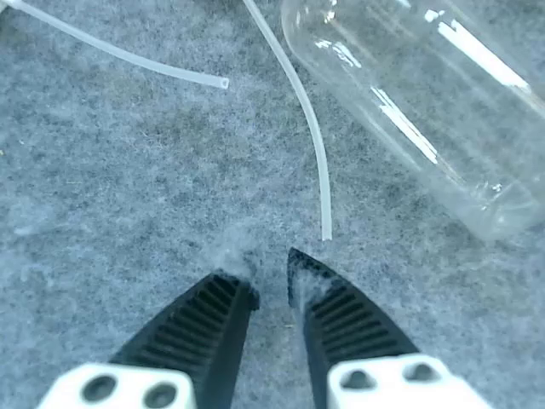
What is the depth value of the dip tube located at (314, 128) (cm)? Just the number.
13.3
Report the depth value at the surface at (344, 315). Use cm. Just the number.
10.1
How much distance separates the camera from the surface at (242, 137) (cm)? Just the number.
13.5
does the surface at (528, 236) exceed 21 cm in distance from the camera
No.
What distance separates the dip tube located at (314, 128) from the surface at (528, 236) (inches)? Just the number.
3.1
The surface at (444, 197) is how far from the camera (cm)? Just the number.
12.9
